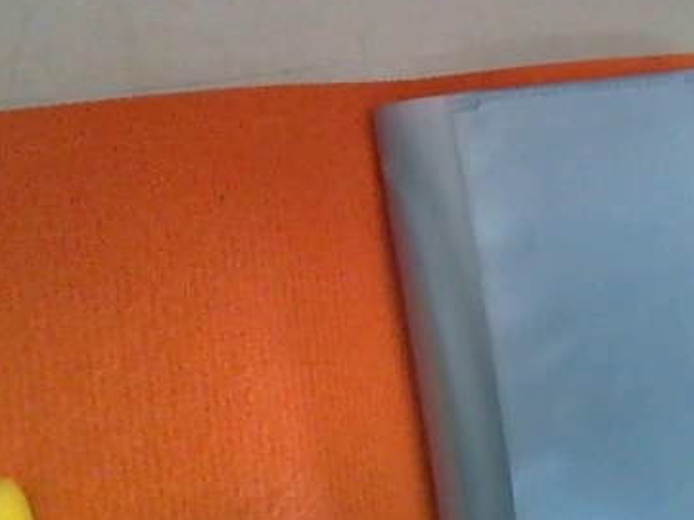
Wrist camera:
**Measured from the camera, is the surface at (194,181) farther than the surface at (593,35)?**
no

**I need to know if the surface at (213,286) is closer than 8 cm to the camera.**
no

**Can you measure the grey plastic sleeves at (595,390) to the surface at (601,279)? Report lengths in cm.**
1.9 cm

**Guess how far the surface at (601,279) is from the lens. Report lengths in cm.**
12.8 cm

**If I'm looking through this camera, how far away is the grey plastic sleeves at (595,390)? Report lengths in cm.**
12.6 cm

